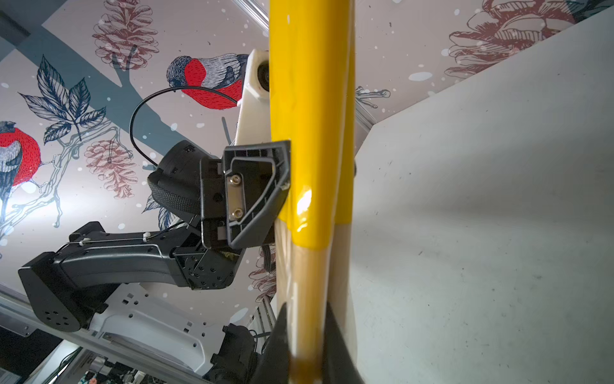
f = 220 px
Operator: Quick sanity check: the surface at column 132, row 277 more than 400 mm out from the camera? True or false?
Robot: false
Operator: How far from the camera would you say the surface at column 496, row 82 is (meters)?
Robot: roughly 0.417 m
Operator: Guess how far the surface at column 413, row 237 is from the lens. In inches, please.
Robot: roughly 14.4 in
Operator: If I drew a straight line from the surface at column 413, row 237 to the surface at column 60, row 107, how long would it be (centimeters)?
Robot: roughly 92.8 cm
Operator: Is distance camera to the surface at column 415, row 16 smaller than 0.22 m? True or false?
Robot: false
